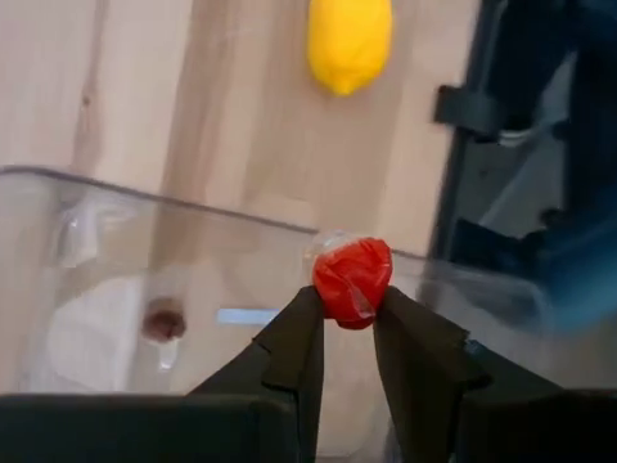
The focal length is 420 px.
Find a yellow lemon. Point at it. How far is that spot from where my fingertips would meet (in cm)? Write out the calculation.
Where the fingertips would meet: pixel (343, 308), depth: about 11.0 cm
Yellow lemon: pixel (348, 23), depth: about 21.8 cm
Ahead = object depth - fingertip depth = 21.8 - 11.0 = 10.8 cm
Right of the fingertips: about 1.3 cm
Down from the fingertips: about -13.0 cm
Straight-line distance = sqrt(ahead^2 + right^2 + down^2) = sqrt(10.8^2 + 1.3^2 + (-13.0)^2) = 17.0 cm
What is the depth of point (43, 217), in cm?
22.1
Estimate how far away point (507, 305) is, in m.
0.331
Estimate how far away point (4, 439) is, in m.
0.036
